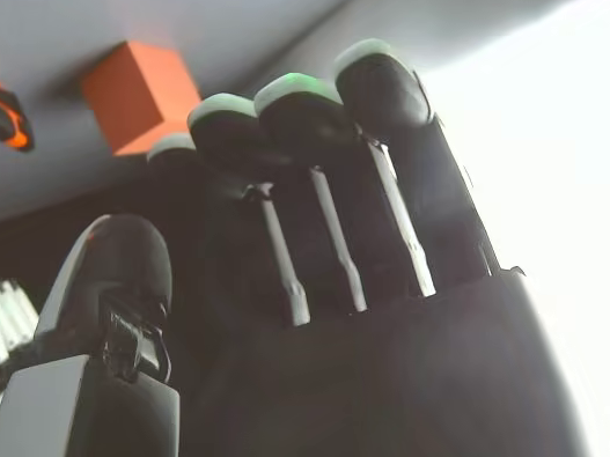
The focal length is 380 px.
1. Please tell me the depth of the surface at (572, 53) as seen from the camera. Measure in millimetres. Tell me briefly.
Maybe 297 mm.
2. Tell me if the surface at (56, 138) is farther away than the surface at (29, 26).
yes
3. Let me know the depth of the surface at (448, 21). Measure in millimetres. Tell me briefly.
About 333 mm from the camera.
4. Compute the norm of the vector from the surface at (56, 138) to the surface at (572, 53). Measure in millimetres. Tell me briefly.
Looks like 457 mm.
